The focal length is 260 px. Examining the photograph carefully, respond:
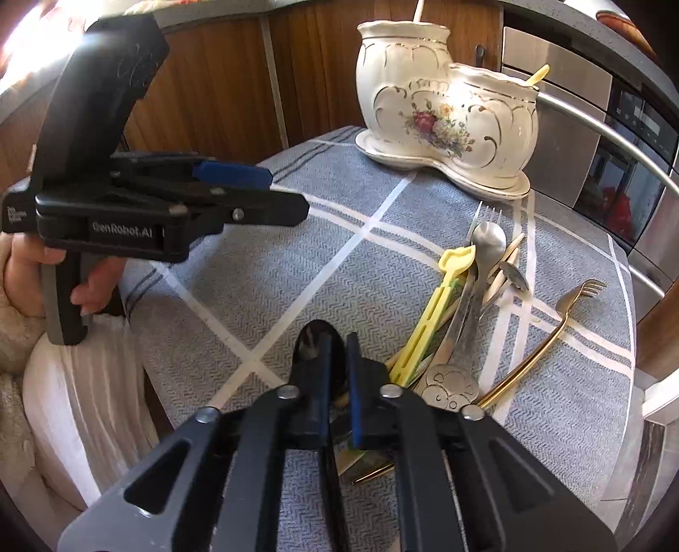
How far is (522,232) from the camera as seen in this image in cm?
17.8

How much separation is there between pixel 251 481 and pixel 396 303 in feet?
0.398

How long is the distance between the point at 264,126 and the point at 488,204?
53.1cm

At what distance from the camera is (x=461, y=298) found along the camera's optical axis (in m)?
0.139

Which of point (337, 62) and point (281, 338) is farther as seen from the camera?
point (337, 62)

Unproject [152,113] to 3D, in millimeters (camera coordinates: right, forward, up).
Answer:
(-309, 289, 277)

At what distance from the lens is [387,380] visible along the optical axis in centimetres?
8.9

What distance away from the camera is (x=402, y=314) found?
0.467ft

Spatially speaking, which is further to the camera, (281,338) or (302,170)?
(302,170)

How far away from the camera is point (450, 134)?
173 millimetres

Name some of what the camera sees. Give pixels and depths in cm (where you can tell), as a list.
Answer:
- silver spoon [487, 242]: 16.1 cm
- dark shiny spoon [312, 344]
- cream floral ceramic holder [446, 101]: 15.7 cm
- gold fork [582, 292]
- yellow cat-head utensil [456, 259]: 15.7 cm

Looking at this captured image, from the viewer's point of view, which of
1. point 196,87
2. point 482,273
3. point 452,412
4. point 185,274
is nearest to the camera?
point 452,412

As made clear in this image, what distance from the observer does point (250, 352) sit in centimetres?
13.3

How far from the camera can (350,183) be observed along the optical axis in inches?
9.19

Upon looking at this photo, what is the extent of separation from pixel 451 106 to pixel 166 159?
209 mm

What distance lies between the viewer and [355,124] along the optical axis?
47.7 cm

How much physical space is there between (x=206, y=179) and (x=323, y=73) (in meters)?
0.439

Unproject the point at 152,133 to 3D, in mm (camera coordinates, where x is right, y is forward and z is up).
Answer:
(-313, 311, 246)
